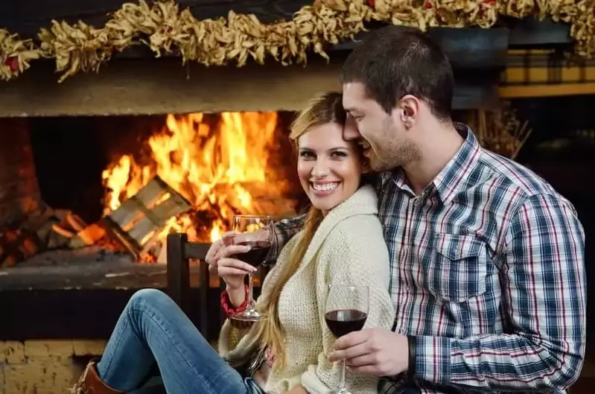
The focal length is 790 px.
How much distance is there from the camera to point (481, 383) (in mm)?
1431

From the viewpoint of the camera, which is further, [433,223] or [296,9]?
[296,9]

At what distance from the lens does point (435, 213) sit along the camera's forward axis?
1.56 meters

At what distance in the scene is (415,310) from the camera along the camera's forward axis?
1.57 meters

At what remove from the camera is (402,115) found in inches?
60.1

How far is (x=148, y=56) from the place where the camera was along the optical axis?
8.16 feet

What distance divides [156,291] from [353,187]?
0.53m

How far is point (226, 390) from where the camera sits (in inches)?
64.7

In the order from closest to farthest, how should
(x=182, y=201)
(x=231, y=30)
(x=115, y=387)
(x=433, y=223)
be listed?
(x=433, y=223) < (x=115, y=387) < (x=231, y=30) < (x=182, y=201)

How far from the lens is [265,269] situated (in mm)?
1993

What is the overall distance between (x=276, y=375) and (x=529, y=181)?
2.14 ft

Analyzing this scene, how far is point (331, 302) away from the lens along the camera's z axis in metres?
1.35

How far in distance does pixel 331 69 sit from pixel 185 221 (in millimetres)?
813

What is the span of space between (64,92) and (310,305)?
4.48 ft

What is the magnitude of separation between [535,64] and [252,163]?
1448 mm

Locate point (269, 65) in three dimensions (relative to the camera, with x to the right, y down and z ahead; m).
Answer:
(-0.09, -0.41, 2.50)

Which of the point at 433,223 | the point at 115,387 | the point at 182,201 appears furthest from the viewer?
the point at 182,201

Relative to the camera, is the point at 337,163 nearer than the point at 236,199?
Yes

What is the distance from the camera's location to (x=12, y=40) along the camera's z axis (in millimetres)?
2465

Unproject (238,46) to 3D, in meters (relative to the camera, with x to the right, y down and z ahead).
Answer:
(-0.18, -0.45, 2.38)

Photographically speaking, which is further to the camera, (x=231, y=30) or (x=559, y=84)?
(x=559, y=84)

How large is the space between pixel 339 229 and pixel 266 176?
137 centimetres

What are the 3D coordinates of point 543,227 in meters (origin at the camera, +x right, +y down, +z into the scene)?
(0.44, 0.05, 1.41)
